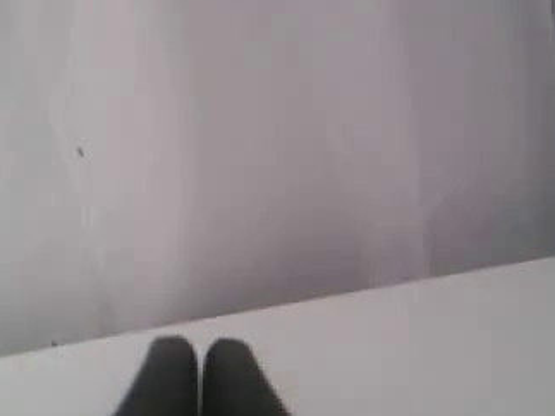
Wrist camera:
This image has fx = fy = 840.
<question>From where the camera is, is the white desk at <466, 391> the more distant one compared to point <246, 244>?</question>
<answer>No.</answer>
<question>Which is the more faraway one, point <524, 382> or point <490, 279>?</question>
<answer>Point <490, 279>.</answer>
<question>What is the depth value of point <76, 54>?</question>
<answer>~760 mm.</answer>
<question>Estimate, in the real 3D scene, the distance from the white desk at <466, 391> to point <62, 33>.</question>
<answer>~455 mm.</answer>
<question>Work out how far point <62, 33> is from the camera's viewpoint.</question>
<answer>~753 mm.</answer>
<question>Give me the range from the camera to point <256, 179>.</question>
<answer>~803 mm.</answer>
